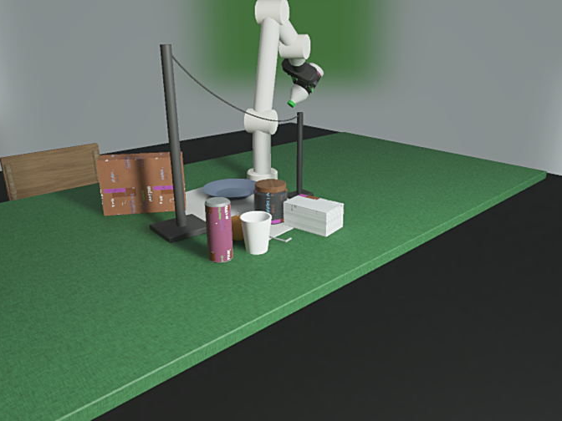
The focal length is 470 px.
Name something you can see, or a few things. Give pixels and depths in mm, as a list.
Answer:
- can [218, 230]: 979 mm
- jar [271, 198]: 1170 mm
- box [136, 183]: 1252 mm

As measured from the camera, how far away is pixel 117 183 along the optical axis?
1243 mm

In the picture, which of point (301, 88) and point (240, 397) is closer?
point (301, 88)

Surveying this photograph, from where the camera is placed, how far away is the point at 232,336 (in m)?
0.79

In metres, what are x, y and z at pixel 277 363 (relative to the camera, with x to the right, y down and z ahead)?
(-0.016, 0.673, 2.076)

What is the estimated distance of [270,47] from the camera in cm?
143.9

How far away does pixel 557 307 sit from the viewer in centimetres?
246.0

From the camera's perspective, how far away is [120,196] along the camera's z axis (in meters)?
1.26

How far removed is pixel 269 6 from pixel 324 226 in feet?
2.40

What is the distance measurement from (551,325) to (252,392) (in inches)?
60.12

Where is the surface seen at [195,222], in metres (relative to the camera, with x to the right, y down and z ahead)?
(-0.213, 0.030, 1.186)

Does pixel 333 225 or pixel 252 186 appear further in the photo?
pixel 252 186

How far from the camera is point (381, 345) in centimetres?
218.5

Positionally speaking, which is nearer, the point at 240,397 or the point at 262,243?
the point at 262,243

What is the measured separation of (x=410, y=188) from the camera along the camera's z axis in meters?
1.48

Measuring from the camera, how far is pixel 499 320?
2360mm

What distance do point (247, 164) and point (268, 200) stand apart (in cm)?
60.9

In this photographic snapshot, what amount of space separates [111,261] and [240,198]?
0.45m
